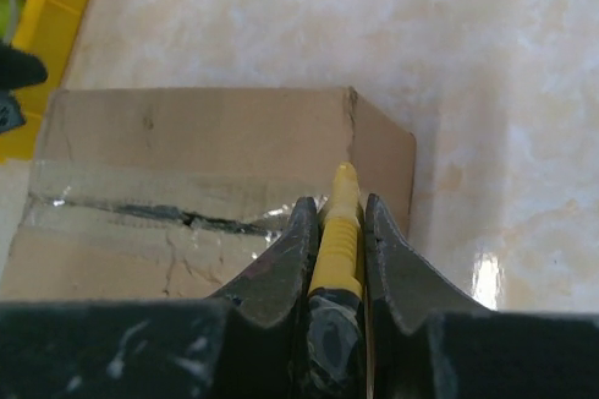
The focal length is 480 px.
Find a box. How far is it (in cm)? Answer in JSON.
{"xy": [153, 182], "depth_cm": 30.7}
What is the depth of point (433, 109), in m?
0.35
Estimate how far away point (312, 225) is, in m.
0.12
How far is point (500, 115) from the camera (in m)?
0.33
